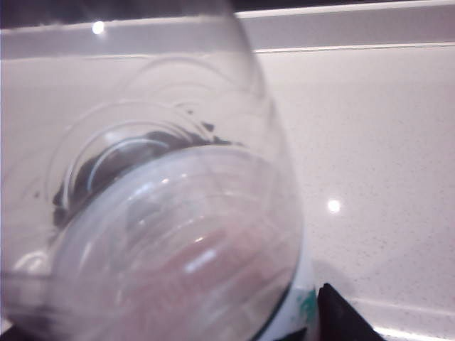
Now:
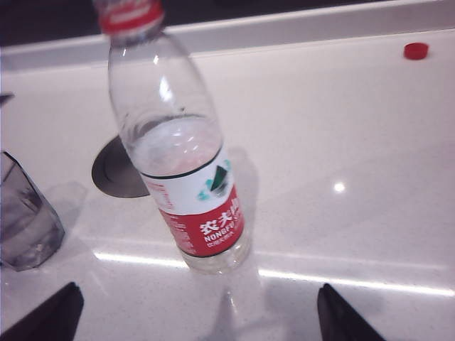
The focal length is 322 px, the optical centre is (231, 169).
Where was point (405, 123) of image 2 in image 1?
out of view
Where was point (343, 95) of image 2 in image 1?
[433, 117]
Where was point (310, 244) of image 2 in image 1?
out of view
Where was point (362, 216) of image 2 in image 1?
out of view
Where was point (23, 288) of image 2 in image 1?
out of view
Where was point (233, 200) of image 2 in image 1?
out of view
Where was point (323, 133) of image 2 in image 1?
[420, 175]
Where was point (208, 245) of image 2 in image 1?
out of view
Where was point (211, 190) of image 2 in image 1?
out of view
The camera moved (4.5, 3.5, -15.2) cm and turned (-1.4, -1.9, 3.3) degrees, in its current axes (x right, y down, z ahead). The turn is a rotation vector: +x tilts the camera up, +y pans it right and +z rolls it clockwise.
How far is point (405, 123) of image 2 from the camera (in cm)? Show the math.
In image 1: out of view, so can't triangulate
Depth by eye ~ 39.3 cm
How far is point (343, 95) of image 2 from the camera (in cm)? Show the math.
In image 1: (433, 117)
Lens distortion: small
Without the rotation = (433, 117) rotated by (1.4, 1.9, -3.3) degrees = (446, 95)
Disparity in x = 446 - 343 = 103 px
Pixels from centre = 446 - 231 = 215 px
Depth = (focal length * move right - pixels from centre * move ahead) / disparity = (322 * 4.5 - 215 * (-15.2)) / 103 = (1449 - (-3268)) / 103 = 4717 / 103 = 45.8 cm
